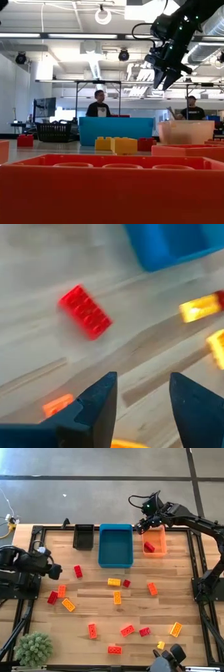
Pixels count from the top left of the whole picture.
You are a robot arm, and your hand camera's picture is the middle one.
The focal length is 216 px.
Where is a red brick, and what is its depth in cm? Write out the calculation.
Pixel: (85, 311)
Edge pixels: (67, 292), (102, 333)
Apparent size = sqrt((102 - 67)^2 + (333 - 292)^2) = 54 px
Physical size ≈ 6.4 cm
Distance from the camera = focal length * physical size / apparent size = 216 * 6.4 / 54 = 25.6 cm
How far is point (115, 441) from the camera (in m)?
0.280
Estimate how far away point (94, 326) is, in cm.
26.6
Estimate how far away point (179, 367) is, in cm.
34.6
